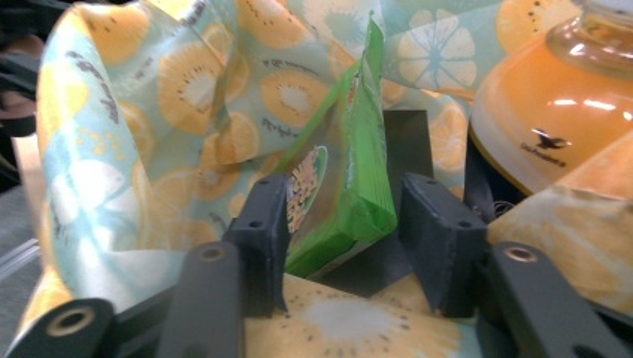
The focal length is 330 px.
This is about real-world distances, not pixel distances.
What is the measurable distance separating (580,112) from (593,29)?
18 millimetres

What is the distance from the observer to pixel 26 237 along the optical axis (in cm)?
123.5

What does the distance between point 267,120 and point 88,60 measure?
10.8 centimetres

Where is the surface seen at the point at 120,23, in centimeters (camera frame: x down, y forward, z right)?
(-6.0, 12.5, -7.6)

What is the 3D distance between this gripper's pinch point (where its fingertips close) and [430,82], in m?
0.08

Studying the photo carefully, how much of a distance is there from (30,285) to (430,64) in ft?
4.72

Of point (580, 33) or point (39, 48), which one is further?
point (39, 48)

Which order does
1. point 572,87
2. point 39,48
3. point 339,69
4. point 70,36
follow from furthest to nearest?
point 39,48
point 339,69
point 70,36
point 572,87

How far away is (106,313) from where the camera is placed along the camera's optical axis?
0.06 meters

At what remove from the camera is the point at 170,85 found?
0.14 meters

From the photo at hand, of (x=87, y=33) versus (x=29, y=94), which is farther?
(x=29, y=94)

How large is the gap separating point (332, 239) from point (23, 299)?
141.3cm

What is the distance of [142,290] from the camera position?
74 mm

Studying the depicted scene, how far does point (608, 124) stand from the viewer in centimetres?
6.4

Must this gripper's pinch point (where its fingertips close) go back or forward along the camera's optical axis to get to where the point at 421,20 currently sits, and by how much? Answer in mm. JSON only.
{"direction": "forward", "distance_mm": 24}

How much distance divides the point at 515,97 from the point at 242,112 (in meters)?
0.15

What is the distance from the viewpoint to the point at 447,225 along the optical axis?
72 mm

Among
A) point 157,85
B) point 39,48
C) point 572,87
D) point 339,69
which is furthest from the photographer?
point 39,48

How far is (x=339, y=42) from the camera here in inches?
6.64

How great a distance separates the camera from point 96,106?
0.09m

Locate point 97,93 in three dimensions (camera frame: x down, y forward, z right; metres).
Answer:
(-0.025, 0.093, -0.063)

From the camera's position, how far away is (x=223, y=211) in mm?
196

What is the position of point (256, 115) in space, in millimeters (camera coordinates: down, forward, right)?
(-37, 192, -35)

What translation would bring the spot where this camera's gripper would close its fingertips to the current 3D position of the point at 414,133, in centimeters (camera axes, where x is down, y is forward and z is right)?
(-3.2, 6.9, 4.6)

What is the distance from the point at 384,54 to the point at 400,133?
1.73 inches

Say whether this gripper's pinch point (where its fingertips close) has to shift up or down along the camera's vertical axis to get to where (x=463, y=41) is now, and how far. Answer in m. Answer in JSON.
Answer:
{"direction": "up", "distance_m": 0.060}

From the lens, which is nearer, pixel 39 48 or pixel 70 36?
pixel 70 36
